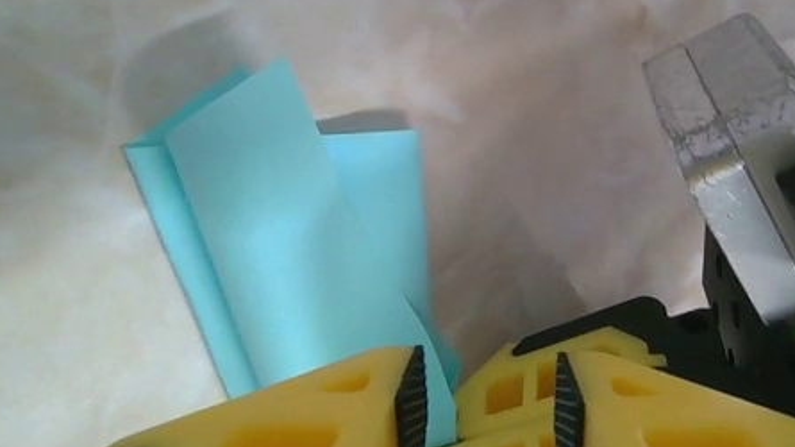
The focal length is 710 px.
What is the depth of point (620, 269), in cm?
22.0
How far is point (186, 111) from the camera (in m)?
0.141
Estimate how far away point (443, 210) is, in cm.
17.9
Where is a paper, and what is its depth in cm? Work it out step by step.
Position in the image: (297, 249)
Edges: (198, 319), (425, 222)
Size in pixels = √((425 - 198)² + (319 - 222)²) = 247 px
Real size ≈ 5.6 cm
Distance = focal length · real size / size in pixels = 710 · 5.6 / 247 = 16.1 cm
